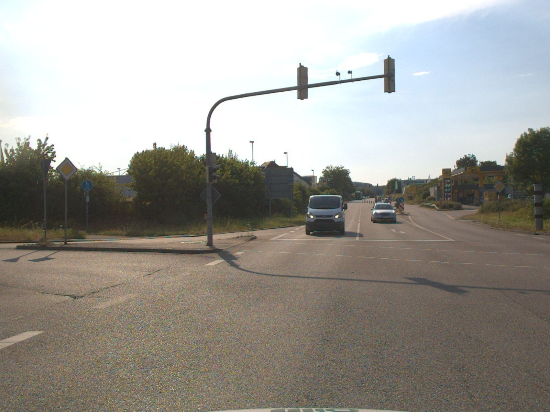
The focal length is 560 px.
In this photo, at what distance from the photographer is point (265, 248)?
64.5 ft

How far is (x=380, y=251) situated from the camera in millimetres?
17796

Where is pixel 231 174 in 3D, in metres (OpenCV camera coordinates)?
(-3.56, -2.44, 45.36)

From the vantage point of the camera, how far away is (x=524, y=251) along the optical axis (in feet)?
58.3

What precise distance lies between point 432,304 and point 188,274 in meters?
5.82

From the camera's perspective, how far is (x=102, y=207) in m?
36.5

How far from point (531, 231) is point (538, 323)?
77.5 ft

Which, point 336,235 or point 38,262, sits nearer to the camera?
point 38,262

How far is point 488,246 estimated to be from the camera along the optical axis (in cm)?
1952

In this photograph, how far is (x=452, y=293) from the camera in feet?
31.8

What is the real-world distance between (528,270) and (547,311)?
5272mm

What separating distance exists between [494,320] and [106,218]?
32407 mm

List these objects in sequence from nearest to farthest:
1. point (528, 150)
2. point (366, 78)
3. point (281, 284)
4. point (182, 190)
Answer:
point (281, 284) → point (366, 78) → point (182, 190) → point (528, 150)

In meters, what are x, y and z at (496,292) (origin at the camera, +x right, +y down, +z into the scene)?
(3.92, 1.46, 9.77)

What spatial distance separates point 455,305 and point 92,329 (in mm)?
5274

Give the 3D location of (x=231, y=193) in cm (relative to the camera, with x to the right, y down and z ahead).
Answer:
(-350, -100, 4490)

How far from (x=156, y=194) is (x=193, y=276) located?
86.1 feet

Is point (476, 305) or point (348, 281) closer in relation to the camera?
point (476, 305)

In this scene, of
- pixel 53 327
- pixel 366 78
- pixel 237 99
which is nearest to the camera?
pixel 53 327

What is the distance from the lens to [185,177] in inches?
1530

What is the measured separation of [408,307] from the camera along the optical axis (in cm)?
836

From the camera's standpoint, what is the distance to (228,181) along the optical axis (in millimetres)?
42697

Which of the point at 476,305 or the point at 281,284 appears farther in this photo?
the point at 281,284
